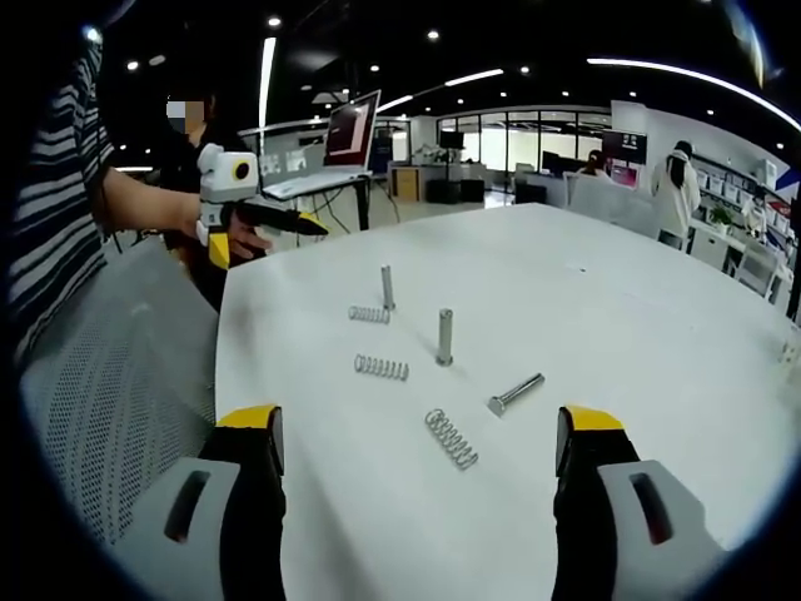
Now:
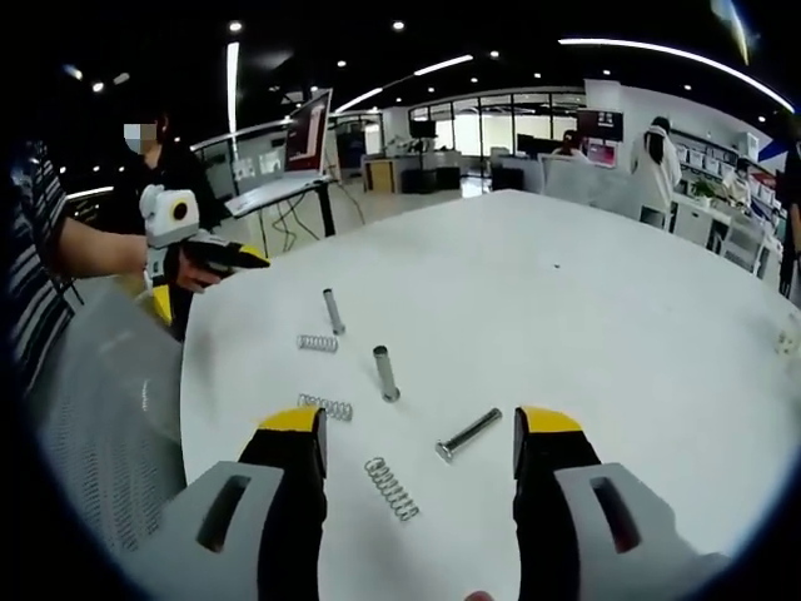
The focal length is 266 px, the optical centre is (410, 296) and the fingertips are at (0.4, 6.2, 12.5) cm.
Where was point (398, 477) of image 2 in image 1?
[457, 428]
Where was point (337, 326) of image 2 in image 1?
[388, 302]
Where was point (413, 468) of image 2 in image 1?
[469, 421]
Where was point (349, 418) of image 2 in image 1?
[405, 378]
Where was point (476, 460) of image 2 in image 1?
[524, 415]
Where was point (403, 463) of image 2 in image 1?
[460, 416]
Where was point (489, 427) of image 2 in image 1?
[533, 388]
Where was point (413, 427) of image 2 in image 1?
[466, 386]
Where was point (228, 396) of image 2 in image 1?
[274, 357]
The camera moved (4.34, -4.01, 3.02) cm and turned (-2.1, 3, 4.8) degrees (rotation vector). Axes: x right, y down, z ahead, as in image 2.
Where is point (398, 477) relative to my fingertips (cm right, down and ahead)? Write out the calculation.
In image 1: (457, 428)
Lens distortion: too large to triangulate
Depth by eye ~ 16.3 cm
Right of the camera ~ -0.9 cm
Down from the camera ~ 13.5 cm
From the fingertips = (right, down, depth) - fingertips = (-0.9, 13.5, 16.3) - (0.4, 6.2, 12.5) = (-1.3, 7.3, 3.8) cm
Between the fingers? no
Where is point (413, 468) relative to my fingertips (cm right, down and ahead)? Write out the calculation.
In image 1: (469, 421)
Lens distortion: too large to triangulate
Depth by eye ~ 17.0 cm
Right of the camera ~ 0.2 cm
Down from the camera ~ 13.1 cm
From the fingertips = (right, down, depth) - fingertips = (0.2, 13.1, 17.0) - (0.4, 6.2, 12.5) = (-0.2, 6.9, 4.5) cm
Between the fingers? no
